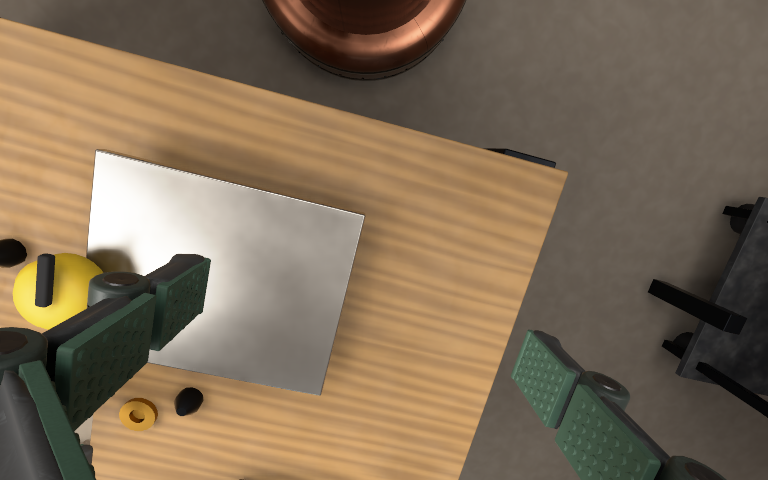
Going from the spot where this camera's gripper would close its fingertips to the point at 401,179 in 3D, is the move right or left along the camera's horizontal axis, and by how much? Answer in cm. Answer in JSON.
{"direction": "right", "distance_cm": 2.3}

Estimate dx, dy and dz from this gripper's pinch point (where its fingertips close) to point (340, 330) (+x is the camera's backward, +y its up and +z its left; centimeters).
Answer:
(-22.6, -5.8, 3.8)

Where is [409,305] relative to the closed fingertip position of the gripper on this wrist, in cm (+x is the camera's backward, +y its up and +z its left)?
(-22.3, -3.2, -3.2)

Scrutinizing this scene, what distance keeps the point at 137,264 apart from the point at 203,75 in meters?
0.171

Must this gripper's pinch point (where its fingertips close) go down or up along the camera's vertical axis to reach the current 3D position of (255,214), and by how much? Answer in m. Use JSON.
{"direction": "up", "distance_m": 0.056}

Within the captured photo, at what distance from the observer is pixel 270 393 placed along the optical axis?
406 millimetres

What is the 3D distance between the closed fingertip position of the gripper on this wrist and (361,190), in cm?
21.0

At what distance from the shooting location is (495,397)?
4.429 feet

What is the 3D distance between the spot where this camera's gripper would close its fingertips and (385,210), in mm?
209

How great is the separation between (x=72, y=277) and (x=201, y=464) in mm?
258

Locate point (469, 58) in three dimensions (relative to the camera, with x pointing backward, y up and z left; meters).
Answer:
(-1.084, 0.513, -0.242)

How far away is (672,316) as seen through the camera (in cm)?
130.8

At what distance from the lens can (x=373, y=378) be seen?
407 millimetres

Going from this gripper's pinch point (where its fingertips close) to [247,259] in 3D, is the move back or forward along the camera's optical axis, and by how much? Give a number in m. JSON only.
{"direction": "forward", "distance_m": 0.162}

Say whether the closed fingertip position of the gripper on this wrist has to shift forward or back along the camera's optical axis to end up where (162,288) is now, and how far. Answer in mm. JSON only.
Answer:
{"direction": "back", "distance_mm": 43}

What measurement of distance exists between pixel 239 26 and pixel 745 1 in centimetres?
141.6

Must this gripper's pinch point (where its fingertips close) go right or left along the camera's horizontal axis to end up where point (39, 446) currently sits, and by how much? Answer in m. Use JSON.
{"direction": "left", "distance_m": 0.050}

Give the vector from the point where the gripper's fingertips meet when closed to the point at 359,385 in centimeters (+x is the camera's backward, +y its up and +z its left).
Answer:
(-24.2, -12.0, 2.0)

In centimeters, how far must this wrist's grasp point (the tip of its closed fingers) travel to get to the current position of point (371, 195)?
21.0

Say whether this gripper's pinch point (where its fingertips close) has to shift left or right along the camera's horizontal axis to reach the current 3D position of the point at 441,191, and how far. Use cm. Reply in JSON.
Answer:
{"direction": "right", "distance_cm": 6.1}
